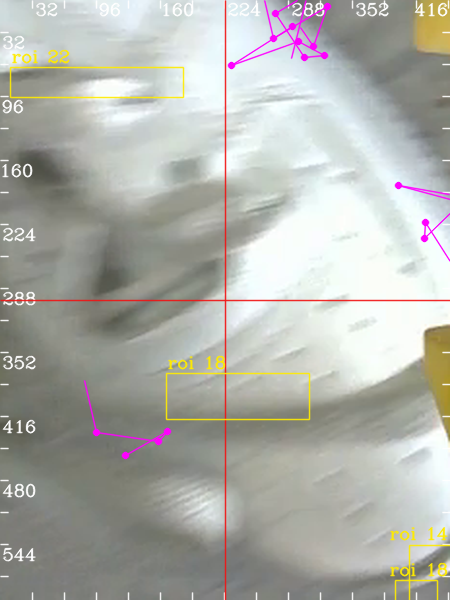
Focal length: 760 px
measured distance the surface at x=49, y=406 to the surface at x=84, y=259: 46 mm
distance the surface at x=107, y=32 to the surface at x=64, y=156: 35 mm
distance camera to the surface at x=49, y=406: 221 mm
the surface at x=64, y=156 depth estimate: 197 mm
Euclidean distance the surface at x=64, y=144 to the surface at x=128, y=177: 20 mm
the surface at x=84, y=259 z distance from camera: 205 mm
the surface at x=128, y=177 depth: 195 mm
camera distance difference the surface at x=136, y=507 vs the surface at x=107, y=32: 39 mm
